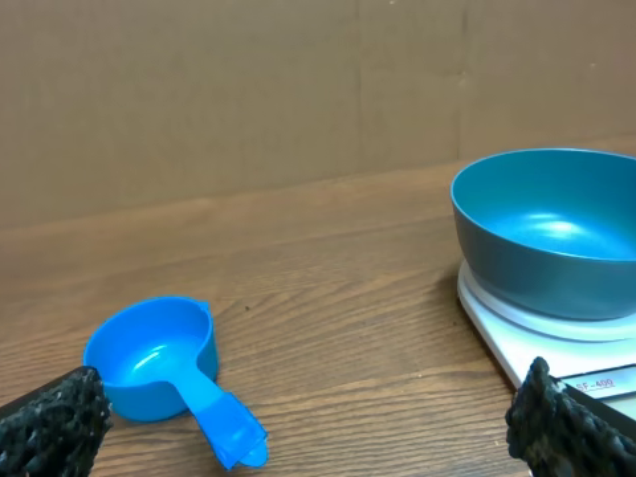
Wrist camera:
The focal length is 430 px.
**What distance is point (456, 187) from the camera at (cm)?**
32.8 cm

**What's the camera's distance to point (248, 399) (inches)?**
11.8 in

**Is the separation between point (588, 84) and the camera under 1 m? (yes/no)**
yes

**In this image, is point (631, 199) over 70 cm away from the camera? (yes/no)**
no

